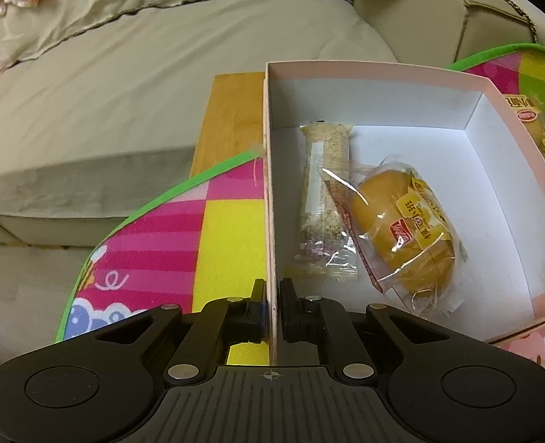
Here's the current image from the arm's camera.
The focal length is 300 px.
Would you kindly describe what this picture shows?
A black gripper is at the near edge of a pale tray with a copper-coloured rim holding two clear-wrapped items, which rests on a colourful cloth beside a beige-olive padded surface.
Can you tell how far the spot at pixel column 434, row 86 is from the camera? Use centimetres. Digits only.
20.9
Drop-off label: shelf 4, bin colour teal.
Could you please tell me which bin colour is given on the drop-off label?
The bin colour given on the label is teal.
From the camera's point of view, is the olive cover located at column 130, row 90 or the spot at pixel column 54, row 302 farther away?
spot at pixel column 54, row 302
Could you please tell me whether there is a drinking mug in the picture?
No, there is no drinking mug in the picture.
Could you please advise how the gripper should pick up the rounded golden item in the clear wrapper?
Please grip it gently around its sides so that the contents are not crushed and the wrapper does not tear.
